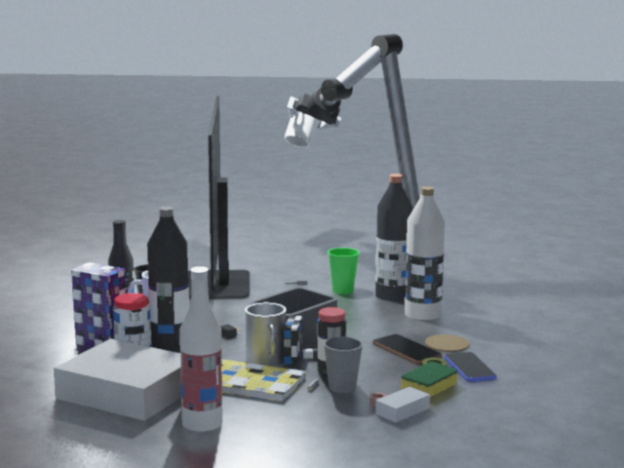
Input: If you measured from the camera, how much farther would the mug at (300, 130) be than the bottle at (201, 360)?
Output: Approx. 1.05 meters
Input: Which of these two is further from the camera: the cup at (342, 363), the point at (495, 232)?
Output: The point at (495, 232)
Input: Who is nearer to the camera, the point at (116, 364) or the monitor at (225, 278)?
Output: The point at (116, 364)
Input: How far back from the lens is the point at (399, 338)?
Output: Approx. 2.53 meters
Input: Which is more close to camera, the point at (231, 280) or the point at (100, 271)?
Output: The point at (100, 271)
